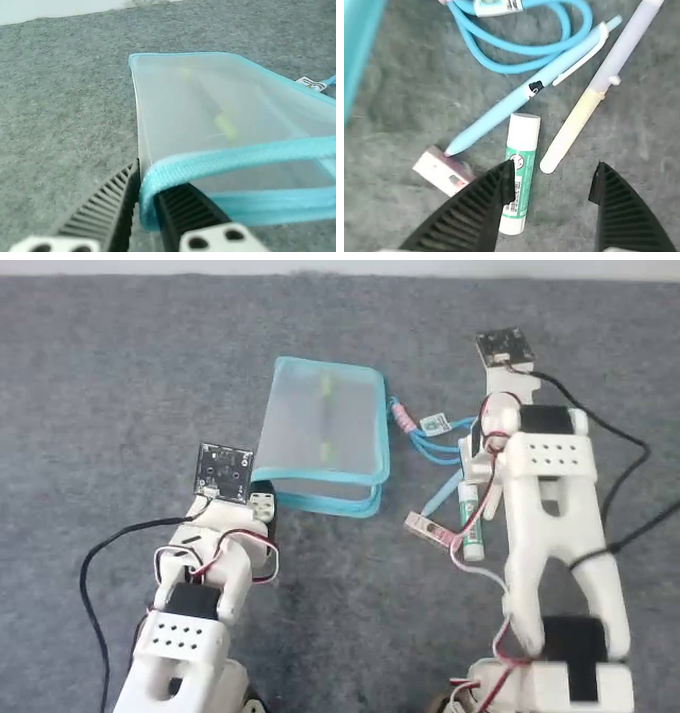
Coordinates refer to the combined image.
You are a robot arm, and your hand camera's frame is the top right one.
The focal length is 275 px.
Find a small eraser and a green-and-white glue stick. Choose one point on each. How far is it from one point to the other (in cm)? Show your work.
Small eraser: pixel (445, 172), depth ≈ 18.9 cm
Green-and-white glue stick: pixel (520, 172), depth ≈ 18.8 cm
Offset across the image ≈ 5.2 cm
Depth offset = 18.9 - 18.8 = 0.1 cm
Total distance = √(offset across the image² + depth offset²) = √(5.2² + 0.1²) = 5.2 cm
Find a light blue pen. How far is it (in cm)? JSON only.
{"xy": [533, 93], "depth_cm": 18.8}
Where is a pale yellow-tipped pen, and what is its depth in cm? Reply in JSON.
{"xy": [606, 74], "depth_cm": 18.9}
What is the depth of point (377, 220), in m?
0.209
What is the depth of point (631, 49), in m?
0.189
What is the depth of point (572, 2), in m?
0.182
